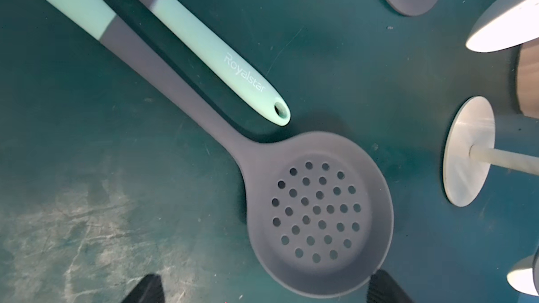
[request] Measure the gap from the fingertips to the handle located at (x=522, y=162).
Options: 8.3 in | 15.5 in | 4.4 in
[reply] 15.5 in
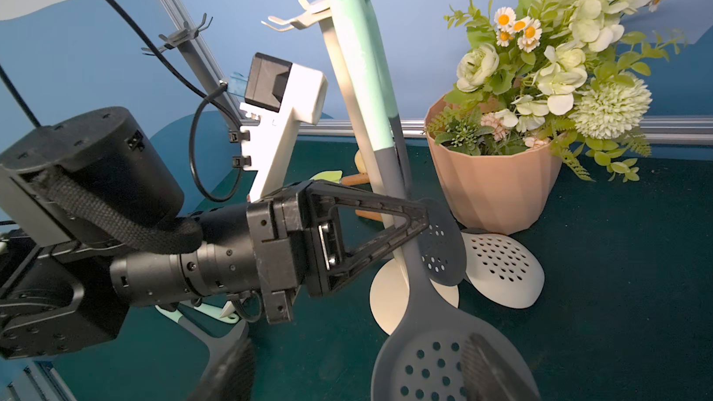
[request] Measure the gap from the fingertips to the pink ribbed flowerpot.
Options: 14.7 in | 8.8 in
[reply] 14.7 in
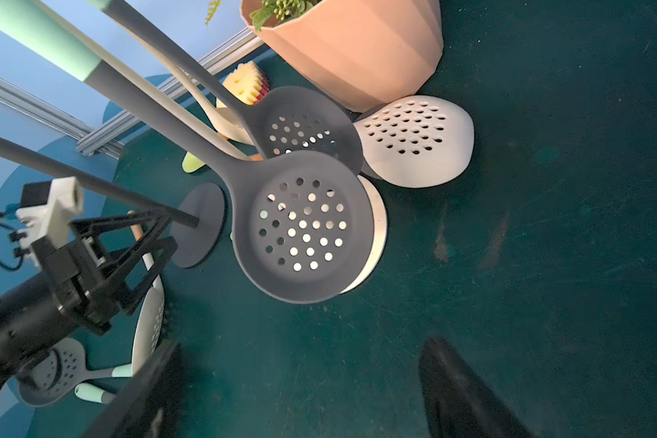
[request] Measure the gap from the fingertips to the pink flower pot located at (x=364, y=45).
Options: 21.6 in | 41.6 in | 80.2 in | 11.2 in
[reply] 11.2 in
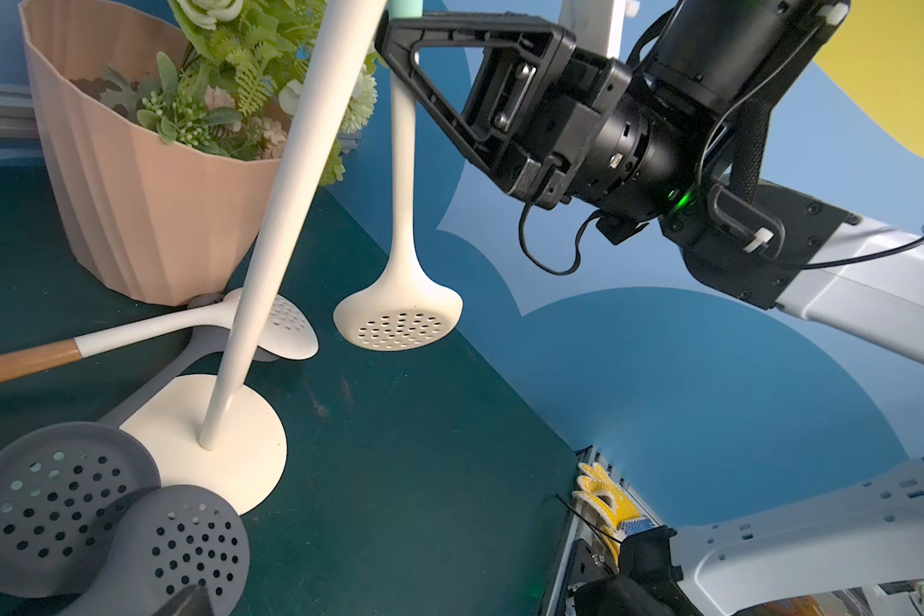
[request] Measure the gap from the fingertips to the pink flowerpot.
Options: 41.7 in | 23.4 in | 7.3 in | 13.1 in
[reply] 13.1 in
